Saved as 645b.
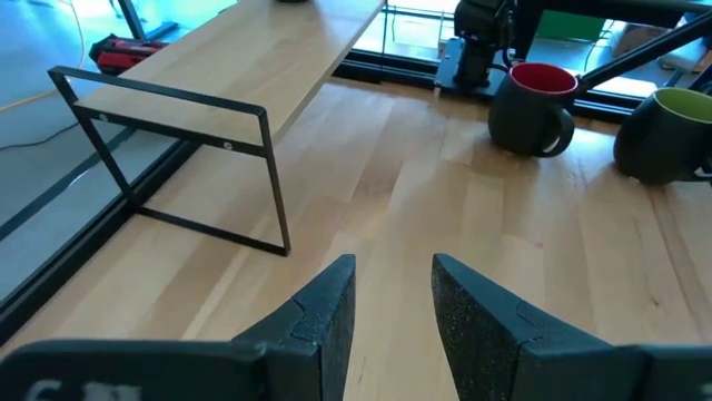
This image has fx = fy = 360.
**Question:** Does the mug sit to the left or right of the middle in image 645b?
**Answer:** right

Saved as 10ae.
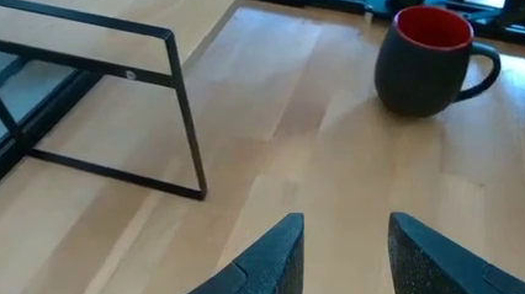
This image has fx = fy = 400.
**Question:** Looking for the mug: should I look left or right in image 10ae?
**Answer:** right

